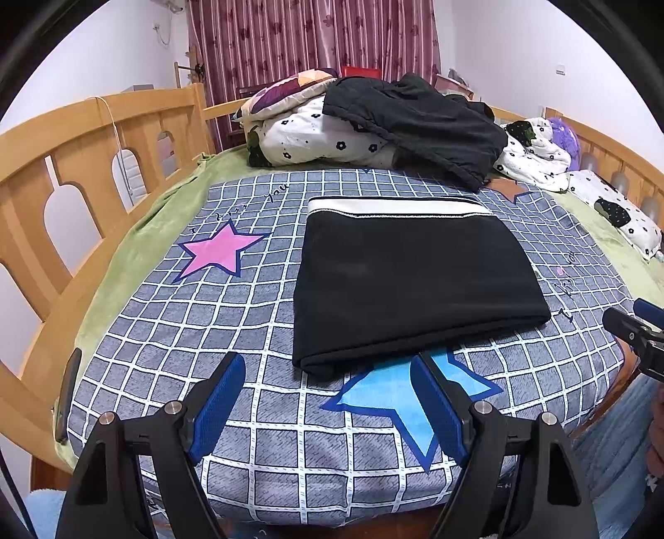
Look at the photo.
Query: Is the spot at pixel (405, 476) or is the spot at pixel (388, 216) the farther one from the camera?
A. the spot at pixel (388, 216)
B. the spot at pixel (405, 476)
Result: A. the spot at pixel (388, 216)
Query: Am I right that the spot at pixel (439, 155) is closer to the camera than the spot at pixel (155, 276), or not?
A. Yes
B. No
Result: B. No
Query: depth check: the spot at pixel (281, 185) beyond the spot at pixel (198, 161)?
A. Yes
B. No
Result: B. No
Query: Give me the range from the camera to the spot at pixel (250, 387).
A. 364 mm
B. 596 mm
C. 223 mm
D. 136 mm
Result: C. 223 mm
